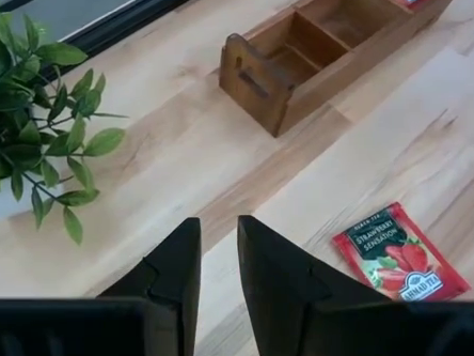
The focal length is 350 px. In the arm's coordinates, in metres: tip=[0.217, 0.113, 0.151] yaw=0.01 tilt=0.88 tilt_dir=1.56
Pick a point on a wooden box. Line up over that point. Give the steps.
Wooden box: at (297, 59)
Where the gripper would land: (198, 313)
Error right in the image ≈ 0.097 m
Error up in the image ≈ 0.227 m
Image right, in the arm's axes = (cos(yaw), sin(yaw)) = (cos(0.01), sin(0.01)) = (1.000, 0.010)
Image up, in the arm's axes = (-sin(yaw), cos(yaw)) = (-0.010, 1.000)
Move = error right · image right + error up · image up = 0.097 · (1.000, 0.010) + 0.227 · (-0.010, 1.000) = (0.095, 0.228) m
Target = tip + move = (0.217, 0.113) + (0.095, 0.228) = (0.312, 0.341) m
Length of the move = √(0.095² + 0.228²) = 0.247 m
Lined up already (within 0.02 m)? 0.247 ≥ 0.02, so no
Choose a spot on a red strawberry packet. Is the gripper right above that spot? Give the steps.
Red strawberry packet: at (398, 265)
Where the gripper would land: (198, 313)
Error right in the image ≈ 0.146 m
Error up in the image ≈ 0.032 m
Image right, in the arm's axes = (cos(yaw), sin(yaw)) = (cos(0.01), sin(0.01)) = (1.000, 0.010)
Image up, in the arm's axes = (-sin(yaw), cos(yaw)) = (-0.010, 1.000)
Move = error right · image right + error up · image up = 0.146 · (1.000, 0.010) + 0.032 · (-0.010, 1.000) = (0.146, 0.033) m
Target = tip + move = (0.217, 0.113) + (0.146, 0.033) = (0.363, 0.146) m
Length of the move = √(0.146² + 0.033²) = 0.150 m
Lined up (within 0.02 m)? 0.150 ≥ 0.02, so no
